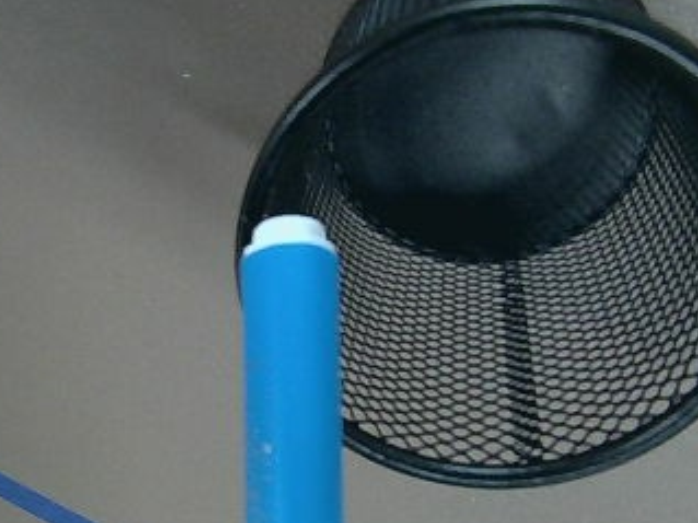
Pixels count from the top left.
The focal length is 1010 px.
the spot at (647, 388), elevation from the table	3.4 inches
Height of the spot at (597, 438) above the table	3.6 inches
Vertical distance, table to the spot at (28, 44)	0.0 inches
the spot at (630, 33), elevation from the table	3.9 inches
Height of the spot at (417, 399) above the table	3.0 inches
